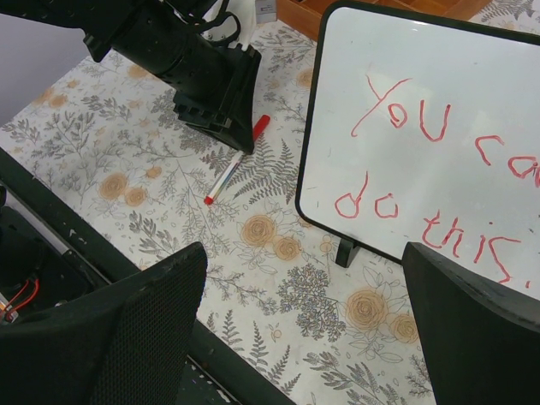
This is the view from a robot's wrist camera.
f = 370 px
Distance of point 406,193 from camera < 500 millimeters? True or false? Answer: True.
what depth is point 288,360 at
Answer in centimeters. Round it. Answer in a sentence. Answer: Point 288,360 sits 35 centimeters from the camera.
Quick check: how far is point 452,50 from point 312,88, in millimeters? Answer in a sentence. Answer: The Euclidean distance from point 452,50 to point 312,88 measures 119 millimeters.
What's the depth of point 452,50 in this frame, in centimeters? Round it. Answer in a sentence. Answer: From where the picture was taken, point 452,50 is about 25 centimeters away.
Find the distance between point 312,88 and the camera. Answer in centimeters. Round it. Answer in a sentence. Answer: Point 312,88 sits 33 centimeters from the camera.
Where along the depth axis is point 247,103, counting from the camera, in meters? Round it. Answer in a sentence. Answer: Relative to the camera, point 247,103 sits at a depth of 0.43 meters.
